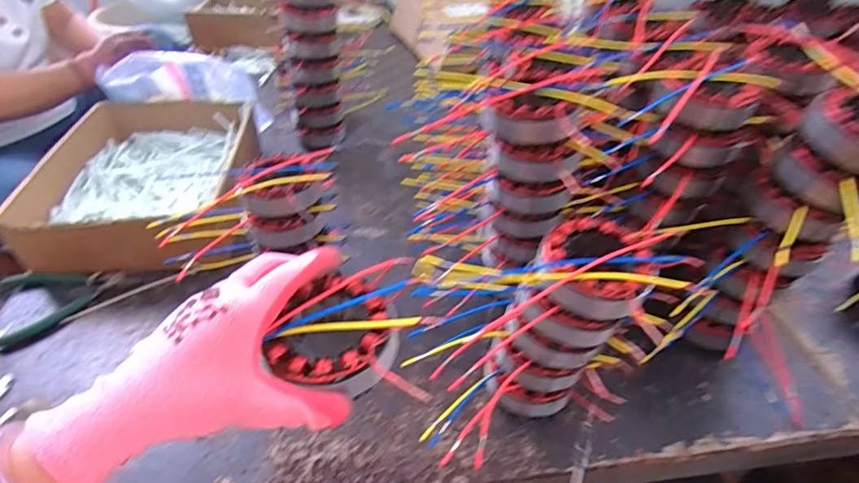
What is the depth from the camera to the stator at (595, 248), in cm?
38.8
